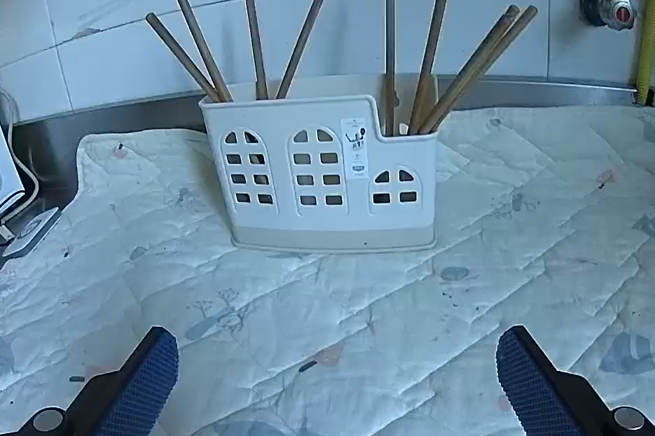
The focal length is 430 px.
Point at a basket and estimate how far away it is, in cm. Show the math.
Location: (309, 172)
Edge pixels: (216, 168), (435, 161)
Size in pixels = sqrt((435 - 216)^2 + (168 - 161)^2) = 219 px
Real size ≈ 18.7 cm
Depth = focal length * real size / size in pixels = 430 * 18.7 / 219 = 36.7 cm
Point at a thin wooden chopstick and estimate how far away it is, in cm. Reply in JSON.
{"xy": [213, 74], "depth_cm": 32.3}
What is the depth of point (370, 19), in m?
0.440
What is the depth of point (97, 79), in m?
0.534
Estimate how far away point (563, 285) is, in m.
0.311
